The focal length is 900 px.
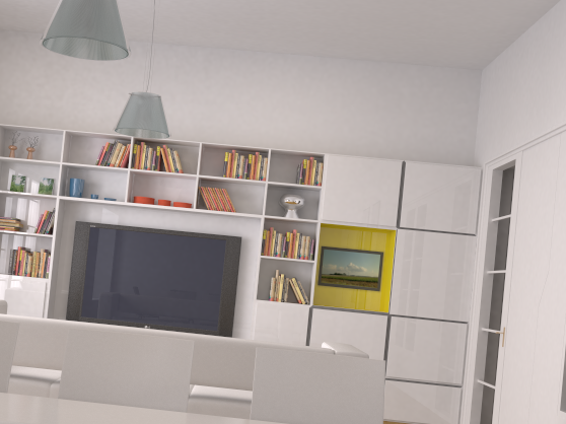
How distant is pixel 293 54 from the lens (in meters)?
9.18

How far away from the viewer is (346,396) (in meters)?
3.27

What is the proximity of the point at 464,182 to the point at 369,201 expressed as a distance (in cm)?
91

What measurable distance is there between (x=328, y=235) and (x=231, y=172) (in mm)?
1142

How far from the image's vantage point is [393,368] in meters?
8.59

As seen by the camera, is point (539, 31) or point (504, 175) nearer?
point (539, 31)

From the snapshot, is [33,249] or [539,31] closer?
[539,31]

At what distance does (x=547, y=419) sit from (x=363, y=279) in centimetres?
294

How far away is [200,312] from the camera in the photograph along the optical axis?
8.77 metres

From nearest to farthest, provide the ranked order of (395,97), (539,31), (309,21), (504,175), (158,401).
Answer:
1. (158,401)
2. (539,31)
3. (309,21)
4. (504,175)
5. (395,97)

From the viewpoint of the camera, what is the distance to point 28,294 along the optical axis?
27.9 ft

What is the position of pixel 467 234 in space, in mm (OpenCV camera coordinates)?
(1732, 223, 8749)

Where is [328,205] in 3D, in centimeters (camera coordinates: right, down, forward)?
(42, -6, 869)

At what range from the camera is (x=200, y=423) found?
267 cm

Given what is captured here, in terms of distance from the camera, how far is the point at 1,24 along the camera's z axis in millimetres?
8876

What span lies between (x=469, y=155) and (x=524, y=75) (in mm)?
1541

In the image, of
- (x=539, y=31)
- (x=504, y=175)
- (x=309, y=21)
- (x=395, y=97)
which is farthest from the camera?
(x=395, y=97)

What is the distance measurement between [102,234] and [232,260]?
1313 millimetres

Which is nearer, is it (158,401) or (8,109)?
(158,401)

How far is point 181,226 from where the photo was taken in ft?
29.3

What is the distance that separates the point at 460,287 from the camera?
28.5ft

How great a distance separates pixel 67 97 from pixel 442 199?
3.85 m

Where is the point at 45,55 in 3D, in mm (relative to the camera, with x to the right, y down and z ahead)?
(-2428, -1604, 9084)
